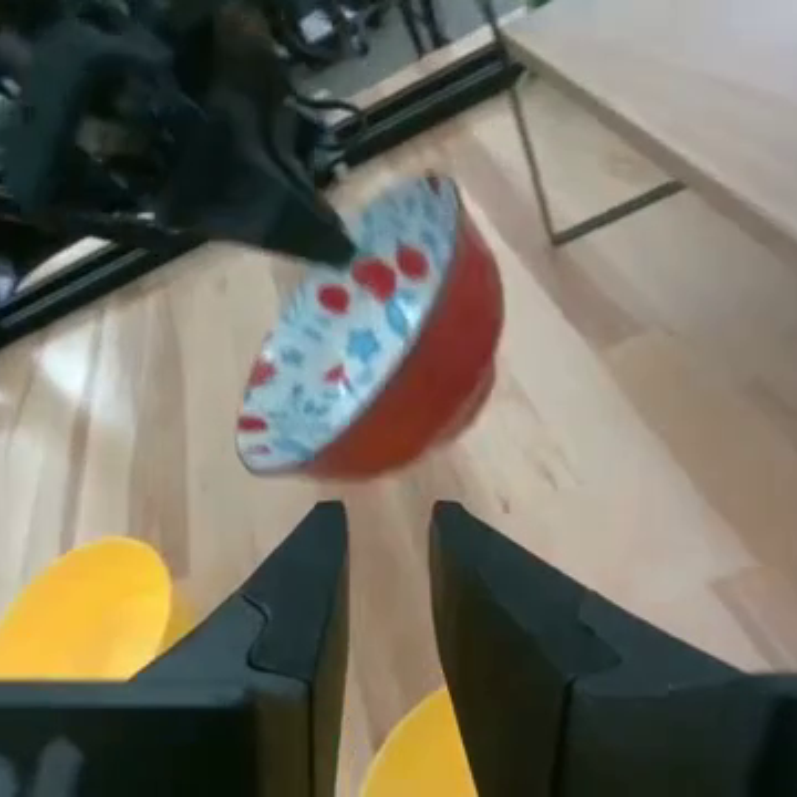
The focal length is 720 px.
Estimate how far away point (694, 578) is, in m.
0.298
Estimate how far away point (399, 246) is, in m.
0.277
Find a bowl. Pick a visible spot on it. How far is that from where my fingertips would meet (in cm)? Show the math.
Where the fingertips would meet: at (386, 525), depth ≈ 10.9 cm
Bowl: at (326, 401), depth ≈ 27.9 cm
Ahead = object depth − fingertip depth = 27.9 − 10.9 = 17.0 cm
Right of the fingertips ≈ -0.7 cm
Down from the fingertips ≈ -1.9 cm
Distance = √(ahead² + right² + down²) = √(17.0² + (-0.7)² + (-1.9)²) = 17.1 cm
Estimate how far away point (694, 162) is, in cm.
24.3
